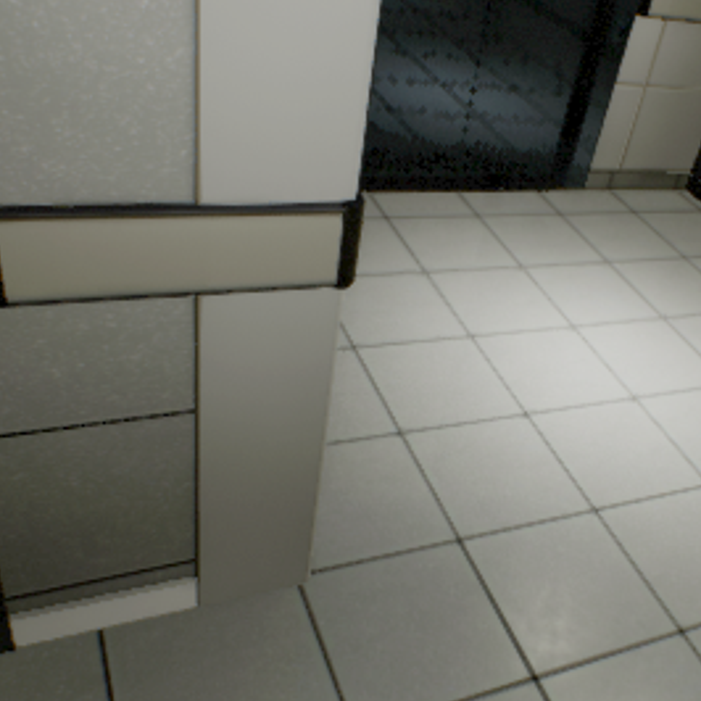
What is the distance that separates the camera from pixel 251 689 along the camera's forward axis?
2.07m

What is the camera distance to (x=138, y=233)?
157cm

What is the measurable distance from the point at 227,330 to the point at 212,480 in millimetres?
418

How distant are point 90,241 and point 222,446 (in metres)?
0.59

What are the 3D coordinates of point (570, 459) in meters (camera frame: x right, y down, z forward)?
(0.78, 0.39, 2.86)

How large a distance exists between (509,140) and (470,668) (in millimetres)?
3212

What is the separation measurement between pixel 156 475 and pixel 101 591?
1.26 ft

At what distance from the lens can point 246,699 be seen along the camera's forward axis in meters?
2.05

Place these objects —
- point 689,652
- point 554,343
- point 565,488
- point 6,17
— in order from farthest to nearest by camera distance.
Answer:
1. point 554,343
2. point 565,488
3. point 689,652
4. point 6,17

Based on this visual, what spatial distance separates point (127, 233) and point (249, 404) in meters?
0.49

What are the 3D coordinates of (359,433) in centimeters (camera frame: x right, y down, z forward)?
(5, 29, 287)

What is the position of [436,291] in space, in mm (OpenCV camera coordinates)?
(396, -250, 3682)

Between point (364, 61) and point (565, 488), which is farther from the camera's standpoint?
point (565, 488)

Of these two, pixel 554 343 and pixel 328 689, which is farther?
pixel 554 343

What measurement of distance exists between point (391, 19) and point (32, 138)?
115 inches

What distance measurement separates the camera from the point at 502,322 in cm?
354

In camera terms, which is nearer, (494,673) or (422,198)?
(494,673)

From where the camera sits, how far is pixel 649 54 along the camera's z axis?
4.42 metres

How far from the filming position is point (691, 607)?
2370 mm

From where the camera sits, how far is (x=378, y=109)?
4.28 meters

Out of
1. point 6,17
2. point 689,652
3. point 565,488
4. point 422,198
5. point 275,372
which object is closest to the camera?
point 6,17

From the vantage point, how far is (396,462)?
2774mm

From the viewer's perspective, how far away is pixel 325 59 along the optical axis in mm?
1499
